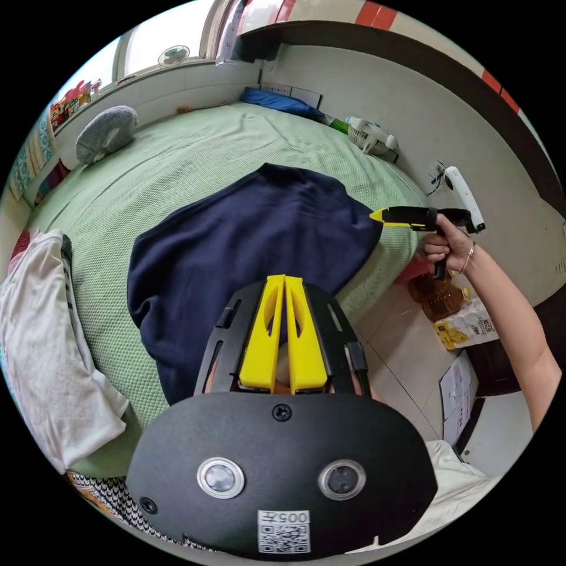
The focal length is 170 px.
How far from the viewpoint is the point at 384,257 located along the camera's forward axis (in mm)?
357

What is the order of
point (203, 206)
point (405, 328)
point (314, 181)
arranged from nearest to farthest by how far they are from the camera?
point (203, 206)
point (314, 181)
point (405, 328)

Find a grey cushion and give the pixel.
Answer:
(105,132)

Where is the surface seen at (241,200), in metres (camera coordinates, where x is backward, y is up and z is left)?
(-0.312, 0.182, 0.092)

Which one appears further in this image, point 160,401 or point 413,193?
point 413,193

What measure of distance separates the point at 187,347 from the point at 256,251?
184 millimetres

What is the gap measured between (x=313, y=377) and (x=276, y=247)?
0.240 meters

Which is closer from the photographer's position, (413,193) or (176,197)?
(176,197)

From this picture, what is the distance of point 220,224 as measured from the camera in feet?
0.920

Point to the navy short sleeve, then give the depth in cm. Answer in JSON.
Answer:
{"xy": [247, 247], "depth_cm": 27.2}

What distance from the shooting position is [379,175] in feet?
1.650

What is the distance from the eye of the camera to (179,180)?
0.328 meters

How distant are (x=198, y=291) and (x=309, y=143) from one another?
26.91 inches

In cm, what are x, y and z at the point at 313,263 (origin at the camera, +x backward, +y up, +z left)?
(-27.7, 4.1, -4.8)

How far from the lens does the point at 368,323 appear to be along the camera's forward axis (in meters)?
0.882

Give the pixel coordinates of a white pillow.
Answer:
[42, 354]

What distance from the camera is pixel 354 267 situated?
285mm

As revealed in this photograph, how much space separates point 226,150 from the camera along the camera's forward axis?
0.401m

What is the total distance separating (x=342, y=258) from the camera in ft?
0.936

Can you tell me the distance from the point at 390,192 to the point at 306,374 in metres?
0.666
